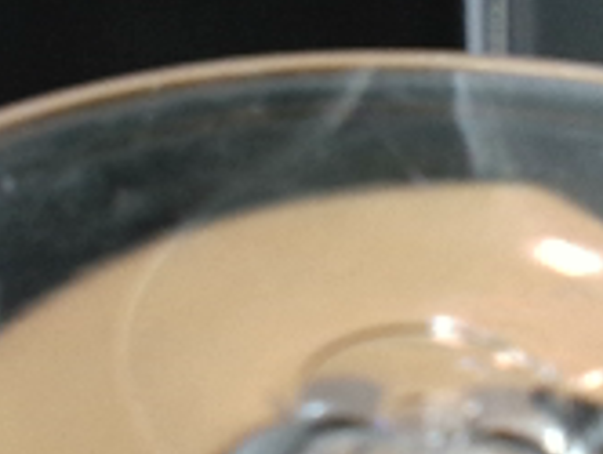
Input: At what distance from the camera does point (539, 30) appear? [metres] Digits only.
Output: 0.709
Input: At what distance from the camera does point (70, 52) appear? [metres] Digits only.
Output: 0.671
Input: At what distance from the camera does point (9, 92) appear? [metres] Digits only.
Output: 0.674
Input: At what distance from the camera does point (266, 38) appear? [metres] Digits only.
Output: 0.708
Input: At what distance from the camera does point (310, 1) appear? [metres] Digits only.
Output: 0.702
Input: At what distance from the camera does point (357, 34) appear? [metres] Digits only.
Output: 0.727
